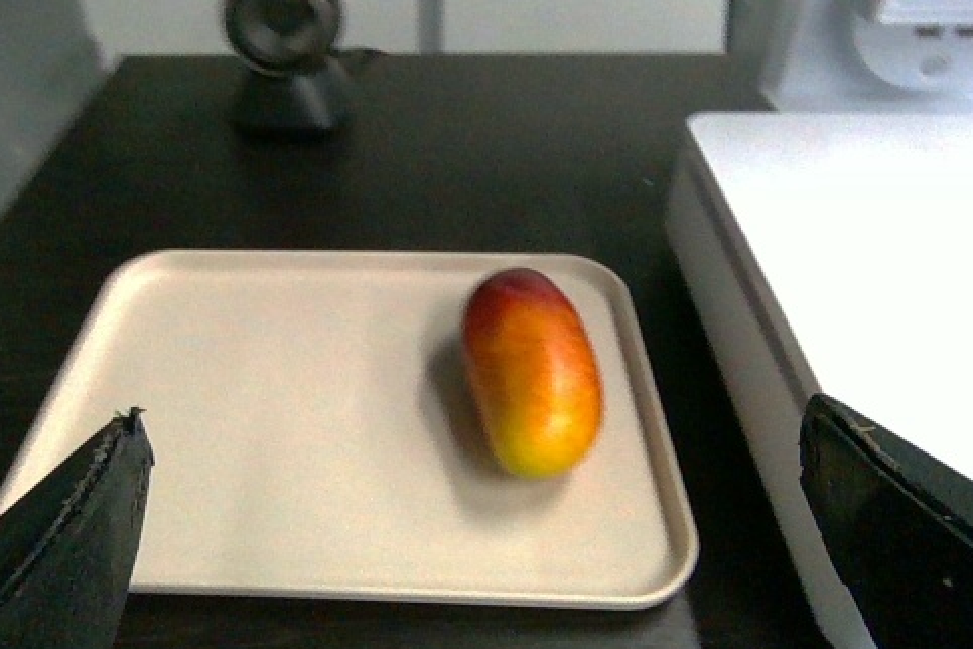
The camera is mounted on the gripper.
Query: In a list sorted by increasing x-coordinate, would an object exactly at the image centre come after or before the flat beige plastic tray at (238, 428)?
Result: After
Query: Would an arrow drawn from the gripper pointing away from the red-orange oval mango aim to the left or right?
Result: Left
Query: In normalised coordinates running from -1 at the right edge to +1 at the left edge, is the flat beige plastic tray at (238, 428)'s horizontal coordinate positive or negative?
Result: Positive
